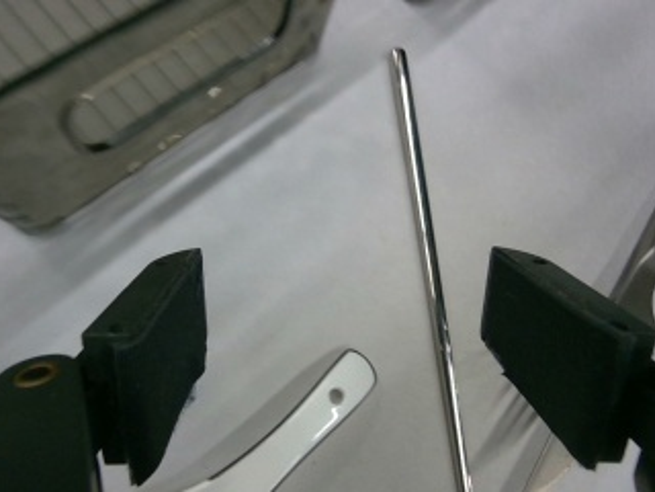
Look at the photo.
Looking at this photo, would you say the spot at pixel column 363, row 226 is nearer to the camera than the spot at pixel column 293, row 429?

No

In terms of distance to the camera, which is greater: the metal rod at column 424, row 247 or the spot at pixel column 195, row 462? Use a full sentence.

Ranking the metal rod at column 424, row 247 and the spot at pixel column 195, row 462 by depth, the farther comes out as the metal rod at column 424, row 247.

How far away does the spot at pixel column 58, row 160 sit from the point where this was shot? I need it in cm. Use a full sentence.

In camera coordinates, the spot at pixel column 58, row 160 has a depth of 12.9 centimeters.

